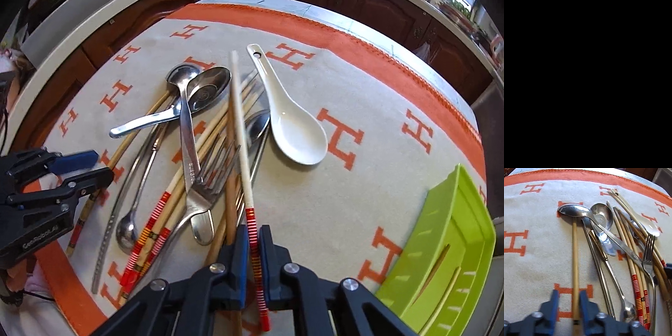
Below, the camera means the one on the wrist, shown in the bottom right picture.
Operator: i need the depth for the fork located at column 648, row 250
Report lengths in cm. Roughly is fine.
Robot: 16 centimetres
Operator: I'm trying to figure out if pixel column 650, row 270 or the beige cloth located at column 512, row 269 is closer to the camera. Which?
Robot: the beige cloth located at column 512, row 269
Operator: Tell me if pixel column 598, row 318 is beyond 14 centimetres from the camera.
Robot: nope
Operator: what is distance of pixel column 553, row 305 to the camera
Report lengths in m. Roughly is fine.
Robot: 0.09 metres
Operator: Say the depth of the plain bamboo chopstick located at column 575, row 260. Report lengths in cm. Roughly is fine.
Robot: 14 centimetres
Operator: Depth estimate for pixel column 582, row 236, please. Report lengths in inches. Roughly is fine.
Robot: 6 inches
